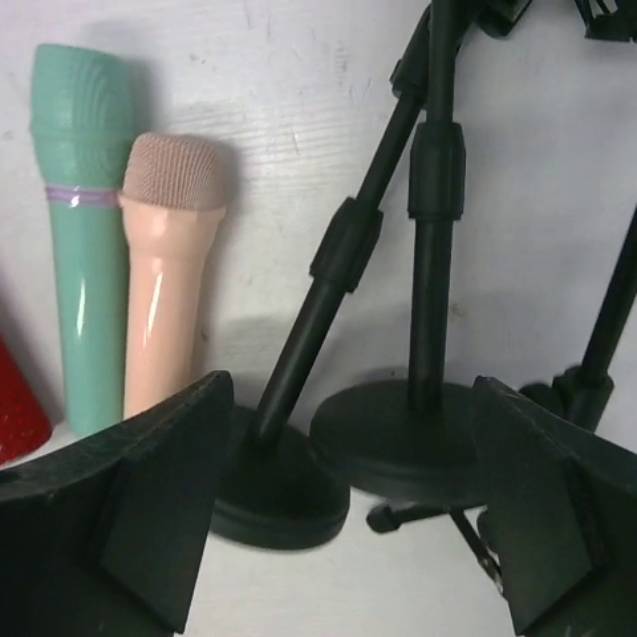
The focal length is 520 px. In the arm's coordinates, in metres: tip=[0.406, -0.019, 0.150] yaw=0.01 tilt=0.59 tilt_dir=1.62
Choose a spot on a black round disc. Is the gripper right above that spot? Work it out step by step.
Black round disc: pixel (380, 447)
Going straight down, the gripper lands at: (359, 294)
Error right in the image ≈ 0.010 m
Error up in the image ≈ -0.052 m
Image right, in the arm's axes = (cos(yaw), sin(yaw)) = (cos(0.01), sin(0.01)) = (1.000, 0.010)
Image up, in the arm's axes = (-sin(yaw), cos(yaw)) = (-0.010, 1.000)
Move = error right × image right + error up × image up = 0.010 × (1.000, 0.010) + (-0.052) × (-0.010, 1.000) = (0.011, -0.052) m
New position = tip + move = (0.406, -0.019) + (0.011, -0.052) = (0.417, -0.071) m
Distance to move = √(0.011² + (-0.052)²) = 0.053 m
Lined up (within 0.02 m)? 0.053 ≥ 0.02, so no
